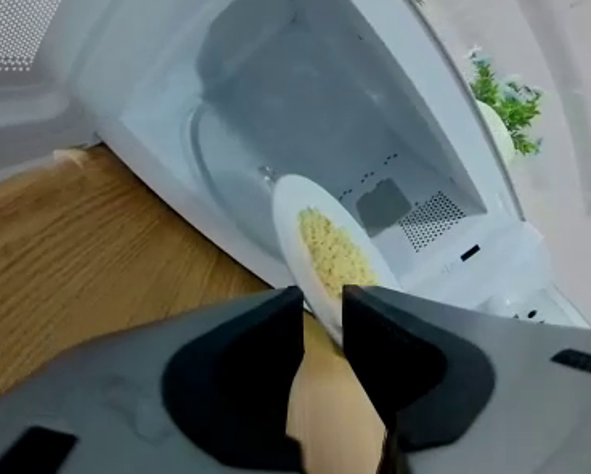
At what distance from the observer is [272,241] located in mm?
219

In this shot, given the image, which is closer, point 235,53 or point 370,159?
point 235,53

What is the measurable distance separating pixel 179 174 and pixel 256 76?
0.800 feet

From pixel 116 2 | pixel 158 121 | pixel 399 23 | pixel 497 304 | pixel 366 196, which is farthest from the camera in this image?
pixel 366 196

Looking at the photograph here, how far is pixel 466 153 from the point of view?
156mm

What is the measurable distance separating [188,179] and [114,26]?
4.71 inches

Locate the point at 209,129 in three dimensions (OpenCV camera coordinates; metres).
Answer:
(-0.089, -0.105, 0.222)

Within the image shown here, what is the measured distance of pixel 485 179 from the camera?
16.9 cm

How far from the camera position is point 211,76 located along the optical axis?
0.26 metres

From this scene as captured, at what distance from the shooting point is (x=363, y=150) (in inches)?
15.51

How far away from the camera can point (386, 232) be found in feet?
0.95

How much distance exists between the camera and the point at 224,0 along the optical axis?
11.1 cm

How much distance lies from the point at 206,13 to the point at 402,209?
29.0 centimetres

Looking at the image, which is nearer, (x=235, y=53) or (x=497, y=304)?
(x=497, y=304)

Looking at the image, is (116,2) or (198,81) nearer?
(116,2)

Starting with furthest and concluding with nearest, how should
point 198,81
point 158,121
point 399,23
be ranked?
1. point 198,81
2. point 158,121
3. point 399,23

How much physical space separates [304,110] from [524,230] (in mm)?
344

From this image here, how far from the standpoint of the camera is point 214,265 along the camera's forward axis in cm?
21.9

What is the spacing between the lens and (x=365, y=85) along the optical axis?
316 millimetres

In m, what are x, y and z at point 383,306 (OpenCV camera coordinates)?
(0.030, 0.025, 0.083)

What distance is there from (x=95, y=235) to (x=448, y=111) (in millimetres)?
264

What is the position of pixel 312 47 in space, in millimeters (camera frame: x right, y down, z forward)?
(22, -285, 293)

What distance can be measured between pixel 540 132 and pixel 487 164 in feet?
0.72
